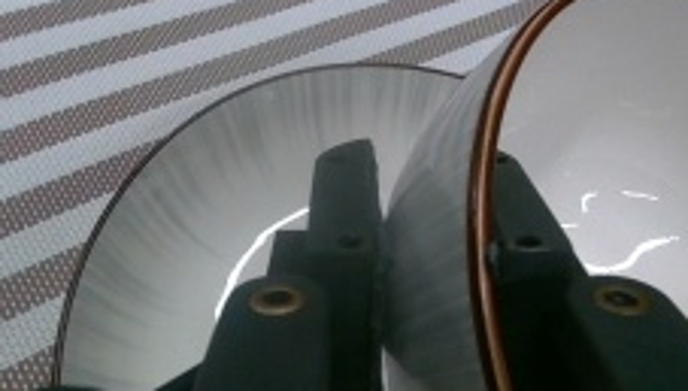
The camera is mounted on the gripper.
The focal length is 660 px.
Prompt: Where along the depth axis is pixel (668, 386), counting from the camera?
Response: Depth: 56 mm.

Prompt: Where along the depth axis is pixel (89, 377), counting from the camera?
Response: Depth: 144 mm.

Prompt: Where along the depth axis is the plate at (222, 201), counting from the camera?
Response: Depth: 188 mm.

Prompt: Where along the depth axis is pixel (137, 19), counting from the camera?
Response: Depth: 233 mm.

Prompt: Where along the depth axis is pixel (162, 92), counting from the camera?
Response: Depth: 219 mm.

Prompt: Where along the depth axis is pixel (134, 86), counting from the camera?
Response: Depth: 217 mm.

